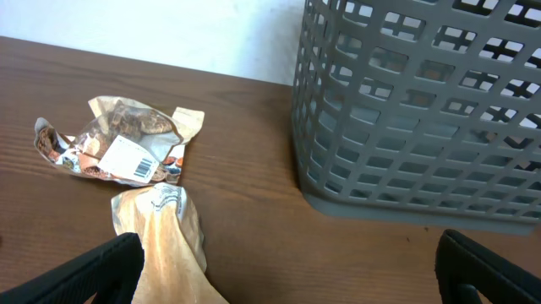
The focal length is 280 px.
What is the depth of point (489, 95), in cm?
20.2
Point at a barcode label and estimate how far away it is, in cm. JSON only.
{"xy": [128, 161], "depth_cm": 27.4}
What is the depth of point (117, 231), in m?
0.246
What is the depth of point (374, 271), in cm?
27.4
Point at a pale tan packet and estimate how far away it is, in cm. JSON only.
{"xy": [155, 212], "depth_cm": 21.7}
